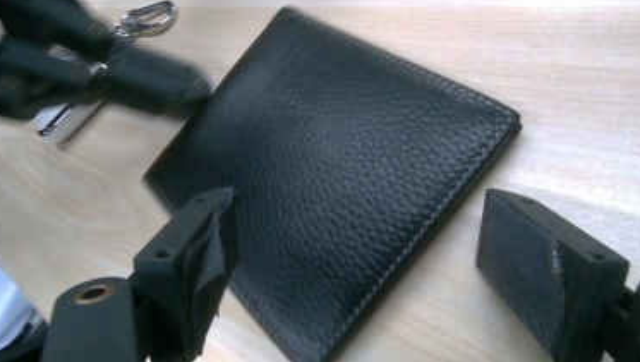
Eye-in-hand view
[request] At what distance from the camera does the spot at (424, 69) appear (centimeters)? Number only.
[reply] 13.5
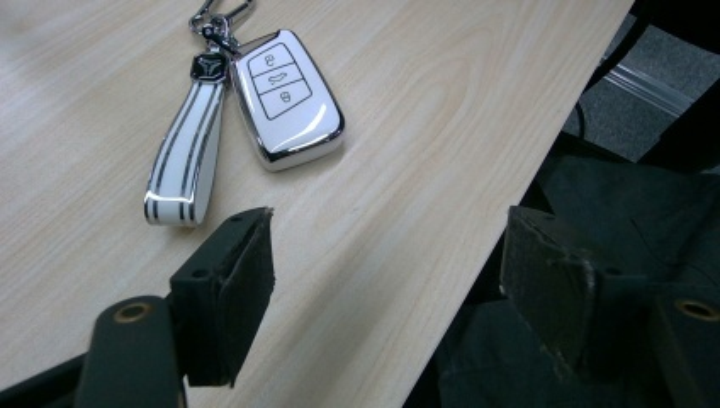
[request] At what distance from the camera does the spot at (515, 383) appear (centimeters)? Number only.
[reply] 21.3
